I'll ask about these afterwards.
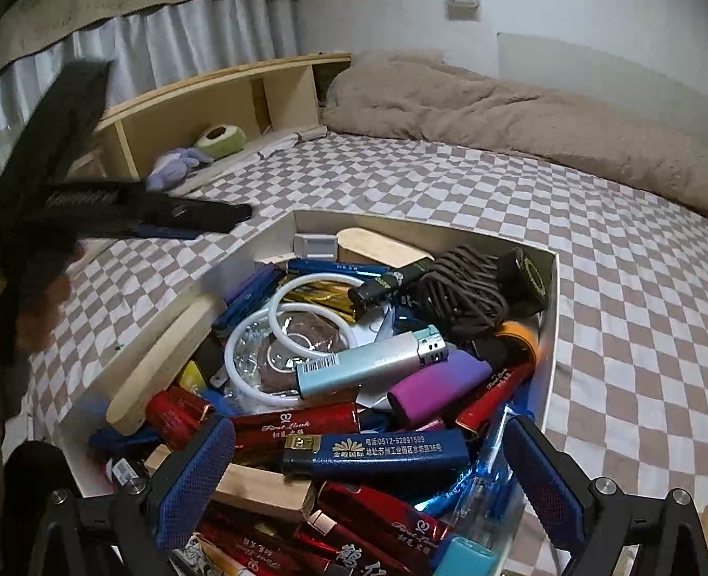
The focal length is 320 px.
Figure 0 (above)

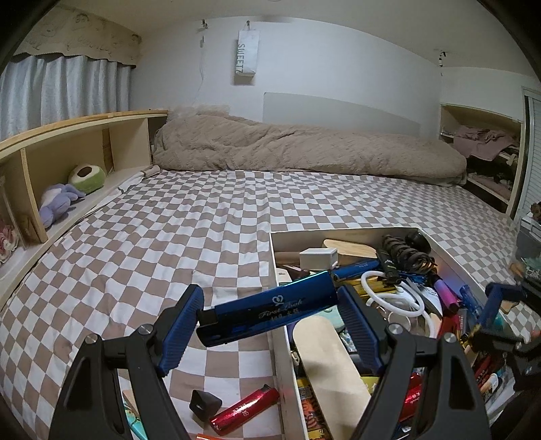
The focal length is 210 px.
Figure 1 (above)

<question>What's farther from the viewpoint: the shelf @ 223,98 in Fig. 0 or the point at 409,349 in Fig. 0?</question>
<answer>shelf @ 223,98 in Fig. 0</answer>
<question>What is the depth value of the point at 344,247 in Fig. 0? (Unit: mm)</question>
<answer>272</answer>
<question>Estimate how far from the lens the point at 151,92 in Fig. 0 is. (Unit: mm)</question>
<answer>545</answer>
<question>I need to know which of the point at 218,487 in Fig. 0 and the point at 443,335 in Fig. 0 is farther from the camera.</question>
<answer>point at 443,335 in Fig. 0</answer>
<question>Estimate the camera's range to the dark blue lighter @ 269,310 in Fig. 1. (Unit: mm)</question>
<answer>105</answer>
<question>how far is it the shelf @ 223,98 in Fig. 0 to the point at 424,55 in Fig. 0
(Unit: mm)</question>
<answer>728</answer>
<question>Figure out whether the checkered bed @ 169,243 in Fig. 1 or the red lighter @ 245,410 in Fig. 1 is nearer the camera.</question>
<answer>red lighter</answer>
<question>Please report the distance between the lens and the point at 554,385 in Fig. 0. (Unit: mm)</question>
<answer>238</answer>
